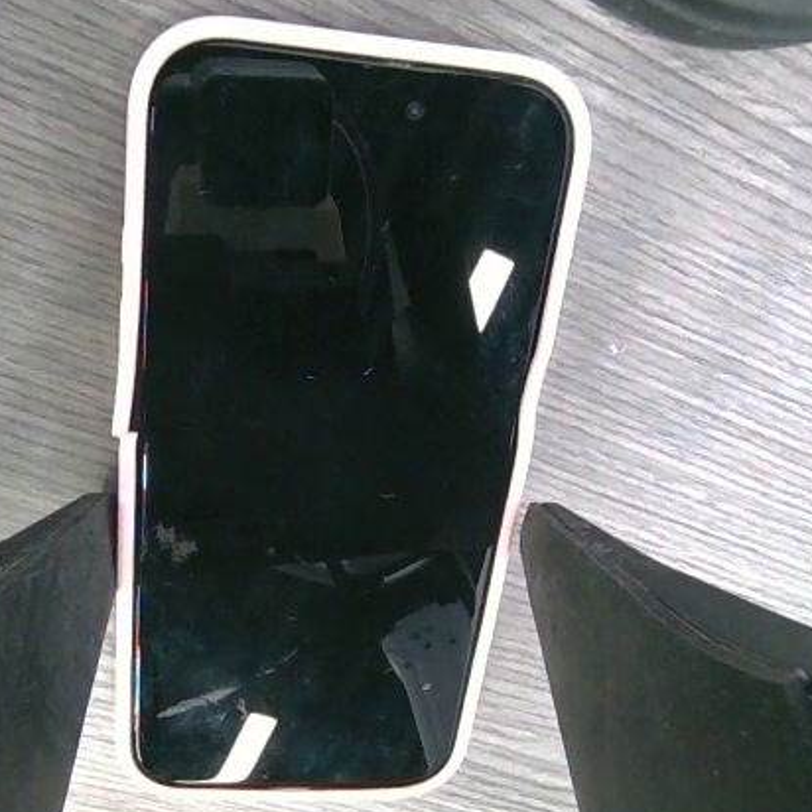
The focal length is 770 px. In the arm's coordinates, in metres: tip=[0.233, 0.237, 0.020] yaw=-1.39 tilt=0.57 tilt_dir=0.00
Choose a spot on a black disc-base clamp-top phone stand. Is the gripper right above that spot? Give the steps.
Black disc-base clamp-top phone stand: at (708, 0)
Going straight down, the gripper lands at: (317, 521)
Offset right in the image ≈ 0.060 m
Offset up in the image ≈ 0.091 m
Image right, in the arm's axes = (cos(yaw), sin(yaw)) = (cos(-1.39), sin(-1.39)) = (0.180, -0.984)
Image up, in the arm's axes = (-sin(yaw), cos(yaw)) = (0.984, 0.180)
Move = offset right × image right + offset up × image up = 0.060 × (0.180, -0.984) + 0.091 × (0.984, 0.180) = (0.100, -0.043) m
Goal = tip + move = (0.233, 0.237) + (0.100, -0.043) = (0.333, 0.194) m
Distance to move = √(0.100² + (-0.043)²) = 0.109 m
Lined up (within 0.02 m)? 0.109 ≥ 0.02, so no
